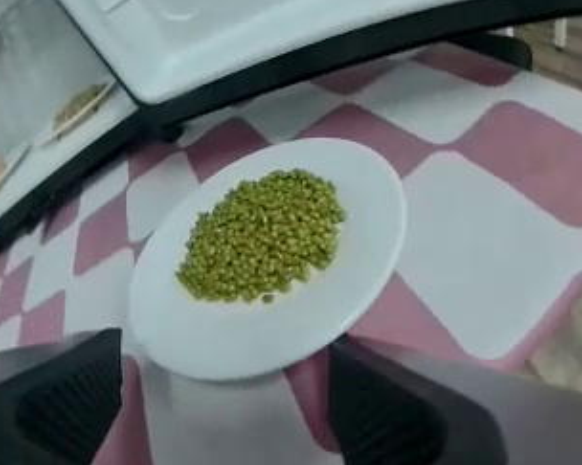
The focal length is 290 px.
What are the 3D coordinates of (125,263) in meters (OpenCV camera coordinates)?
(-0.117, 0.025, 0.187)

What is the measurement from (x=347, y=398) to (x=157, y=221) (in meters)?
0.178

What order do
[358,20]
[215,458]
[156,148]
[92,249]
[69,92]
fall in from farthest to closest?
[69,92]
[156,148]
[92,249]
[358,20]
[215,458]

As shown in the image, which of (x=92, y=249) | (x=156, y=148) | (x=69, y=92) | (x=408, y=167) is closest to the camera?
(x=408, y=167)

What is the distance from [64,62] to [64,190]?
0.215 m

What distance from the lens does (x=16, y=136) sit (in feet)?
1.096

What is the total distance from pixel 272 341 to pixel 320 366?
22mm

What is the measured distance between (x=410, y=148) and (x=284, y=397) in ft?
0.469

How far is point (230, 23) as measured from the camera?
0.539 feet

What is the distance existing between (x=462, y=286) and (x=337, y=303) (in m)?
0.051

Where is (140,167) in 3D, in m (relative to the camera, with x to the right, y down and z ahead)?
(-0.152, -0.066, 0.264)

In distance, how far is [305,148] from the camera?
6.87 inches

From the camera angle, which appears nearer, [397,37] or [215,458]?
[215,458]

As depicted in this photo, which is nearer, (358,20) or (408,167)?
(358,20)

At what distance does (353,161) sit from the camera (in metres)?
0.156

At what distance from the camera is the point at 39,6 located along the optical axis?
0.242 meters

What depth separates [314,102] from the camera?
221 mm

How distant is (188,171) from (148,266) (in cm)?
10.0

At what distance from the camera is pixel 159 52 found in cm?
17.0

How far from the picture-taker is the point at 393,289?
125 mm

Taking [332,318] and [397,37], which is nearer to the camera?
[332,318]

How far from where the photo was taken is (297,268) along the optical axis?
135 millimetres

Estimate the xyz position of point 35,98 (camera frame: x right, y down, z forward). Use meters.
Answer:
(-0.401, -0.213, 0.318)
